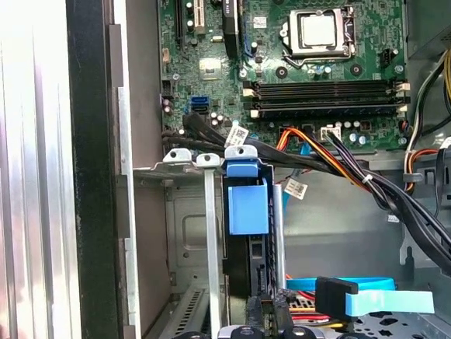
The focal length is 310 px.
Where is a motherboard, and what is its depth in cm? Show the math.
Location: (266, 66)
Endpoints: (161, 75), (405, 75)
Size in pixels = 405 - 161 = 244 px
Actual size ~ 24.6 cm
Depth = focal length * actual size / size in pixels = 310 * 24.6 / 244 = 31.3 cm
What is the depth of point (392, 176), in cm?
32.1
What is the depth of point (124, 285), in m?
0.154
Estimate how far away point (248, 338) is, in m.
0.106
